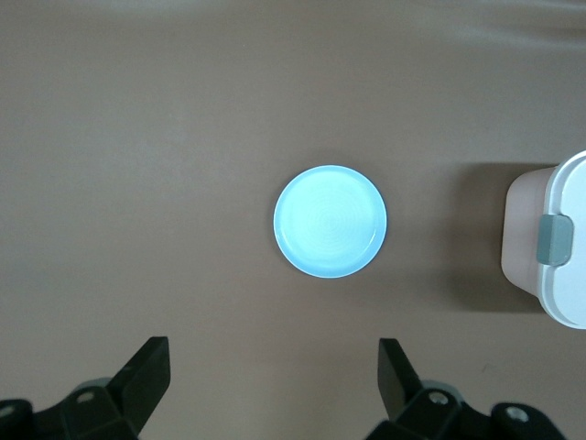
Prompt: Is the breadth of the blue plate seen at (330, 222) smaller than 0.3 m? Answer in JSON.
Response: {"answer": true}

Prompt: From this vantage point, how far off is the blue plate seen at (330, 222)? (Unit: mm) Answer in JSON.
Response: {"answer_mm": 599}

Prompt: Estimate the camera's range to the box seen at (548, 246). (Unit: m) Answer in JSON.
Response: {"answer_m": 0.453}

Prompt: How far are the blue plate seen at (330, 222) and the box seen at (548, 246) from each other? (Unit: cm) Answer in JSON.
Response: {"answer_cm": 30.6}

